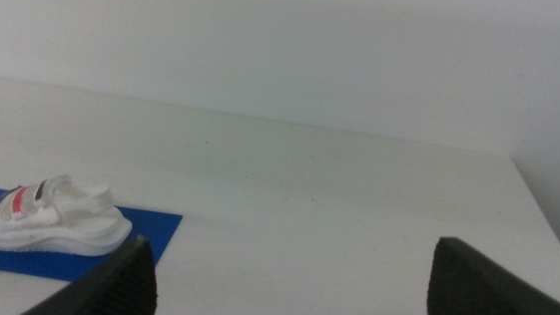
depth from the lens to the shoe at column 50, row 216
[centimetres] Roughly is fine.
approx. 34 cm
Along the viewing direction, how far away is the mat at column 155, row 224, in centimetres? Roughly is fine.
approx. 41 cm
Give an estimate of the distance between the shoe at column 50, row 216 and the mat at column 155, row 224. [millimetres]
approx. 93 mm
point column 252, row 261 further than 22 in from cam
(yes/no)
no
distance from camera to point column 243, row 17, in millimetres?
approx. 595 mm
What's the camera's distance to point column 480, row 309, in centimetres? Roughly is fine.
approx. 10 cm
